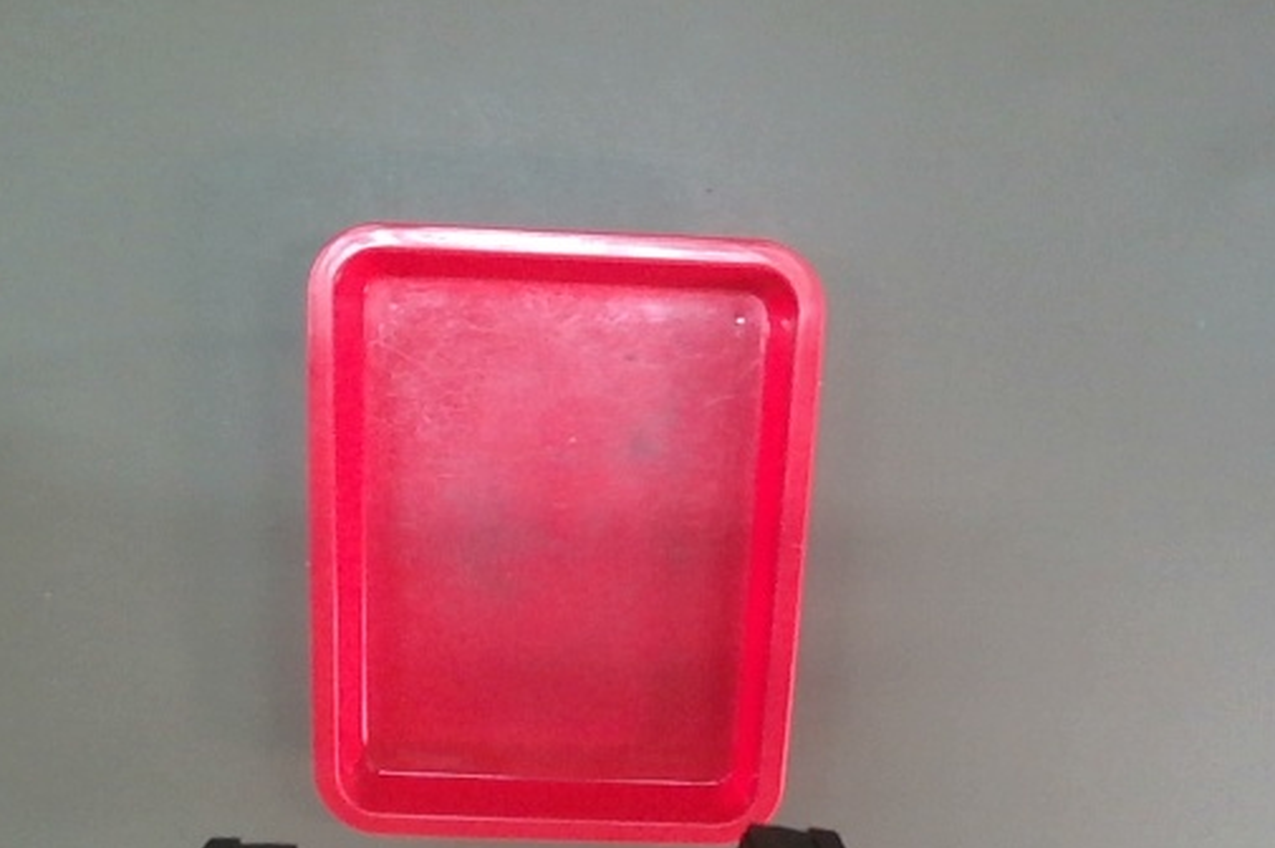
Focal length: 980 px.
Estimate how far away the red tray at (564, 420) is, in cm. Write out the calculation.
True span: about 32.8 cm
Edge pixels: (549, 835), (567, 235)
Apparent span = sqrt((567 - 549)^2 + (835 - 235)^2) = 600 px
Distance = focal length * true span / apparent span = 980 * 32.8 / 600 = 53.6 cm
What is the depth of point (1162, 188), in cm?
51.7
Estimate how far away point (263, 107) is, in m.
0.506
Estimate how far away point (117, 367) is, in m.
0.531
